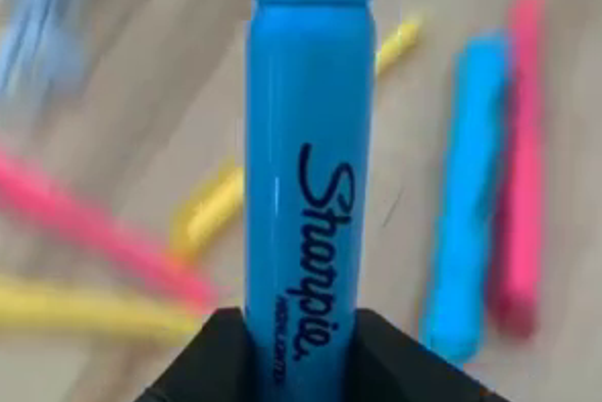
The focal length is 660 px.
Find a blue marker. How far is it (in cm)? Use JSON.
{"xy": [309, 207], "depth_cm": 8.5}
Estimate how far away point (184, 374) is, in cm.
8.0
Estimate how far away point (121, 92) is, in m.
0.278
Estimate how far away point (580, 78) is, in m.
0.252
